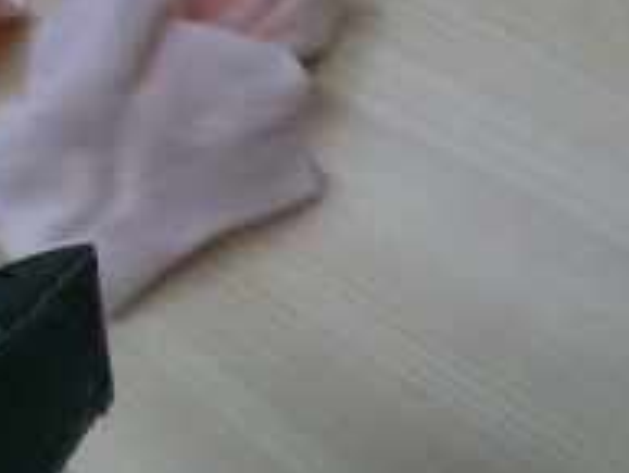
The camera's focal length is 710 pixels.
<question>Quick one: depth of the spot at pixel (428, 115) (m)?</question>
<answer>Close to 0.183 metres.</answer>
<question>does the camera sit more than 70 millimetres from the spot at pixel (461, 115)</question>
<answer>Yes.</answer>
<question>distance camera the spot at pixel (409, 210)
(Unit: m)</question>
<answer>0.173 metres or so.</answer>
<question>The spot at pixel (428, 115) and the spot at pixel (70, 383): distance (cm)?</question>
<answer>The distance is about 12.5 centimetres.</answer>
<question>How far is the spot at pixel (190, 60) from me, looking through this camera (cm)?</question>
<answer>It's about 16.3 centimetres away.</answer>
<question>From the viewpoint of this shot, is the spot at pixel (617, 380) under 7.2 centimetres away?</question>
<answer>No.</answer>
